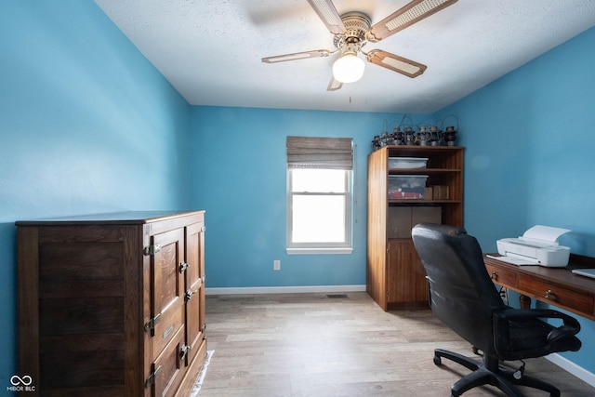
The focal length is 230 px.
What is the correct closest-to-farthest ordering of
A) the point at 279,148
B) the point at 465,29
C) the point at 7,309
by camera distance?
the point at 7,309, the point at 465,29, the point at 279,148

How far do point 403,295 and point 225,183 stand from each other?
2.53 meters

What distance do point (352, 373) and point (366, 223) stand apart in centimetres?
183

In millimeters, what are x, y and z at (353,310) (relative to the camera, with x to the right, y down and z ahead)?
(625, 1251, 2607)

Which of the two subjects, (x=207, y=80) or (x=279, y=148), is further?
(x=279, y=148)

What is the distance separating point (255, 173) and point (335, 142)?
1131 mm

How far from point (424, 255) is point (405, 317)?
4.52 feet

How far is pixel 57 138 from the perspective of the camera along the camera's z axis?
45.1 inches

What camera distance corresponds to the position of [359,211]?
3176 mm

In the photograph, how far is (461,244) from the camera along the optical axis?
4.03 feet

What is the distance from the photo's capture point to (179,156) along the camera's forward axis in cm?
269

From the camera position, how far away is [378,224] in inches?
110

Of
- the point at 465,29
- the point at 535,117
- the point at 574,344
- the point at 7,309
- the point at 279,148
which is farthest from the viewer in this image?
the point at 279,148

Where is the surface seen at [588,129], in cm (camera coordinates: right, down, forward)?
(200, -47, 161)

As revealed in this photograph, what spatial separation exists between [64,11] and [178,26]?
59cm

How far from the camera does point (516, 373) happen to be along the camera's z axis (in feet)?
4.80

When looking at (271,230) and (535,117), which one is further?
(271,230)

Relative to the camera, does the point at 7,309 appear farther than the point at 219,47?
No

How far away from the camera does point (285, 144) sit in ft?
10.1

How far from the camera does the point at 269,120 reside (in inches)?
121

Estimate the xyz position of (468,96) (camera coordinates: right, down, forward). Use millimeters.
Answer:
(1962, -1176, 2697)

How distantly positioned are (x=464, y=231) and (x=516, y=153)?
1.48 m

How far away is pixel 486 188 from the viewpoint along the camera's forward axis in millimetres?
2412
